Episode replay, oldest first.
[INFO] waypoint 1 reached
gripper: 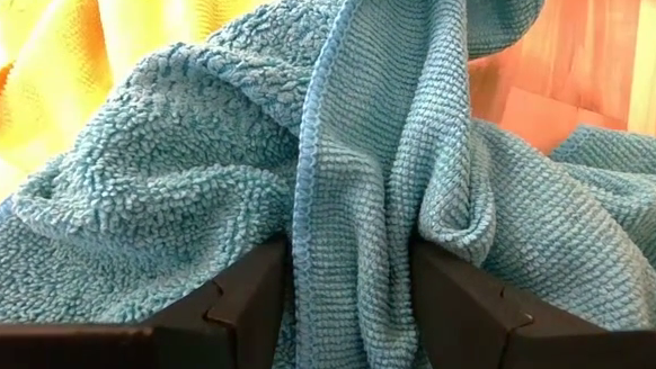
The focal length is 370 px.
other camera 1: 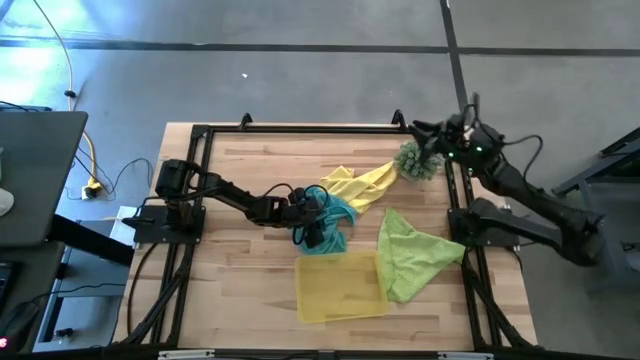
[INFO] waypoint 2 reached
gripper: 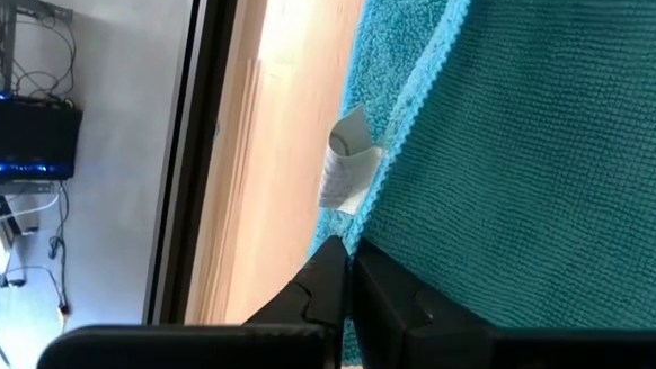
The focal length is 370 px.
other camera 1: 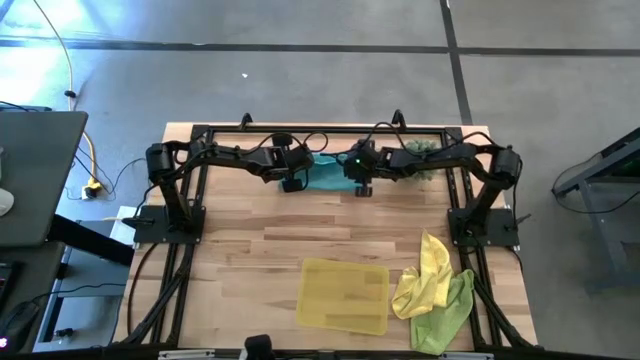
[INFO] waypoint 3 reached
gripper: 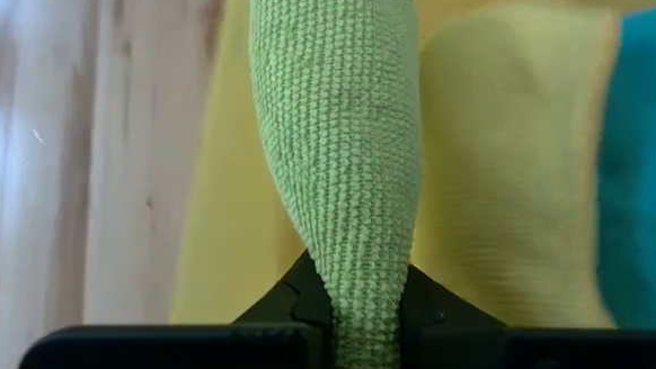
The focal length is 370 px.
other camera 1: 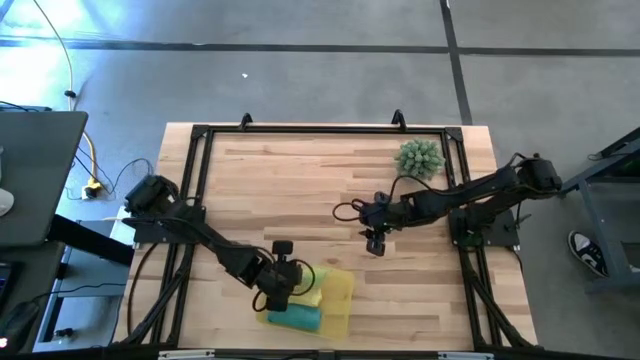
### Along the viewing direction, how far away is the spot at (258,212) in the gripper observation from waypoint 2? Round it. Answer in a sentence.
From where the picture was taken, the spot at (258,212) in the gripper observation from waypoint 2 is about 0.21 meters away.

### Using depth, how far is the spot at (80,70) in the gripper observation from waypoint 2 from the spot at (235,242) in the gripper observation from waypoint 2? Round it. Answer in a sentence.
The direct distance between the spot at (80,70) in the gripper observation from waypoint 2 and the spot at (235,242) in the gripper observation from waypoint 2 works out to 2.48 meters.

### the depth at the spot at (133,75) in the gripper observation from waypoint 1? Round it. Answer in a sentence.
The distance between the lens and the spot at (133,75) in the gripper observation from waypoint 1 is 0.10 meters.

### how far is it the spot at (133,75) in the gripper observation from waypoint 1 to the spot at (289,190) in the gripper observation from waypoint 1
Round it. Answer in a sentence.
The real-world distance between the spot at (133,75) in the gripper observation from waypoint 1 and the spot at (289,190) in the gripper observation from waypoint 1 is approximately 0.05 meters.

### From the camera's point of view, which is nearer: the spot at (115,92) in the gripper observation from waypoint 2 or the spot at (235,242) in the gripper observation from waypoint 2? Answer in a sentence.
Out of the spot at (115,92) in the gripper observation from waypoint 2 and the spot at (235,242) in the gripper observation from waypoint 2, closest to the camera is the spot at (235,242) in the gripper observation from waypoint 2.

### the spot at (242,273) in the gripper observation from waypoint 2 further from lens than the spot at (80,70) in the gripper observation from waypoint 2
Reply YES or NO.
NO.

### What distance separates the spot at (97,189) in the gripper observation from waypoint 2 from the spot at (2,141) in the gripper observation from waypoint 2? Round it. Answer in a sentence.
The estimated distance from the spot at (2,141) in the gripper observation from waypoint 2 to the spot at (97,189) in the gripper observation from waypoint 2 is 0.68 meters.

